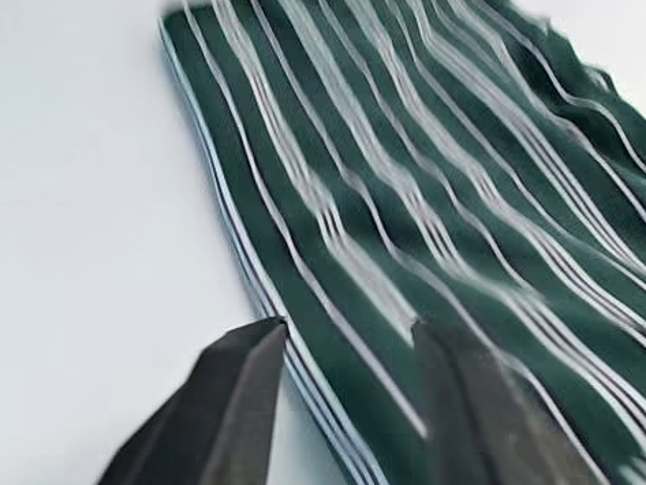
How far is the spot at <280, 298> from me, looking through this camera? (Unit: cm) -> 14.2 cm
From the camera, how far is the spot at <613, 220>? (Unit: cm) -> 19.8 cm
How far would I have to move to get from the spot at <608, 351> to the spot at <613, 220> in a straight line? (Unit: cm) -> 8.4 cm
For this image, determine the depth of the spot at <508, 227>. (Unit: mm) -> 181 mm
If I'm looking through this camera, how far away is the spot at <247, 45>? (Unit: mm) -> 230 mm
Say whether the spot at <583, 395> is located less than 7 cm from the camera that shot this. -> no
